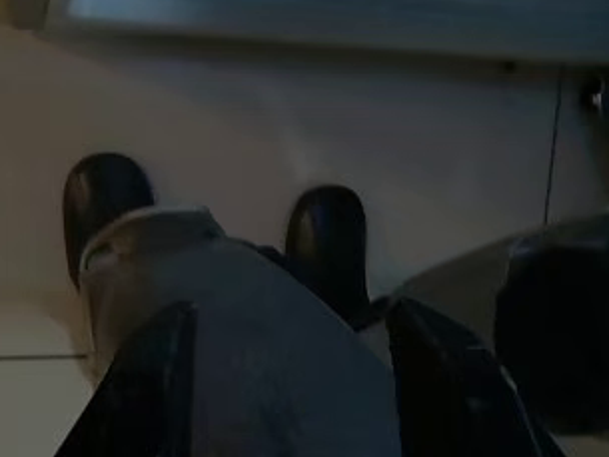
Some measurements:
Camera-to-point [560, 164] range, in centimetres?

About 72.3 cm

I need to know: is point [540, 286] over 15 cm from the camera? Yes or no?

Yes

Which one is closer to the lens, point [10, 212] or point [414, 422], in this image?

Point [414, 422]

